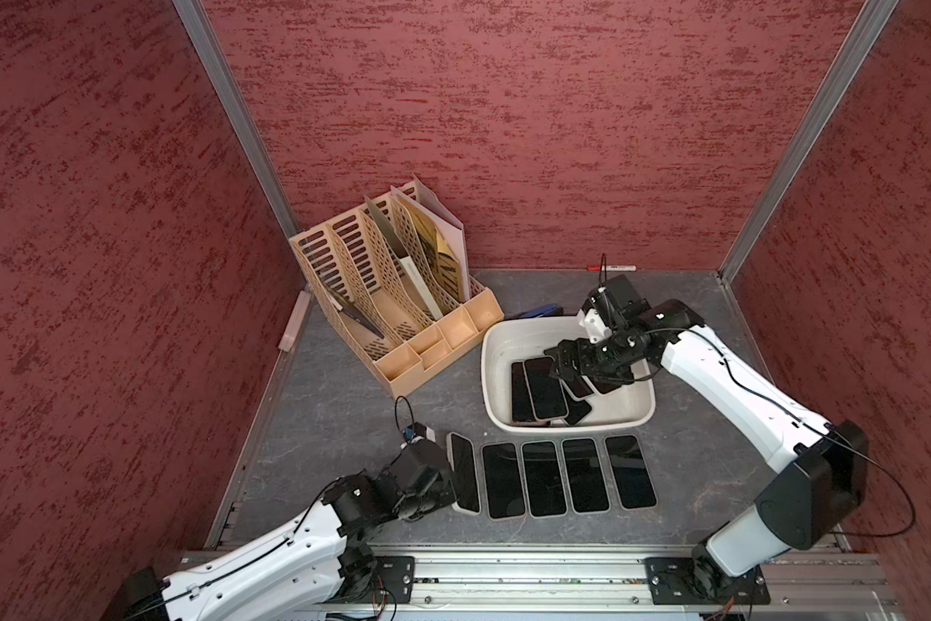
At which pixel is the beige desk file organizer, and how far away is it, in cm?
(382, 266), 107.4 cm
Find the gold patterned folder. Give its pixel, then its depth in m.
(446, 250), 0.927 m
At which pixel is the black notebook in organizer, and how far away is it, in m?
(349, 307), 1.125 m
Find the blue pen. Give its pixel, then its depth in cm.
(551, 308), 112.4 cm
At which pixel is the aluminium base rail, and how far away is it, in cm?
(451, 597), 74.8 cm
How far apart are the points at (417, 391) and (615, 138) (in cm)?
71.7
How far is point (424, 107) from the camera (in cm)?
90.7
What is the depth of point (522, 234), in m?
1.180
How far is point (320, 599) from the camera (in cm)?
61.5
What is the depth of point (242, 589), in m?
0.468
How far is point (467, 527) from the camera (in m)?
0.815
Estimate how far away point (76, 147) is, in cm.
57.5
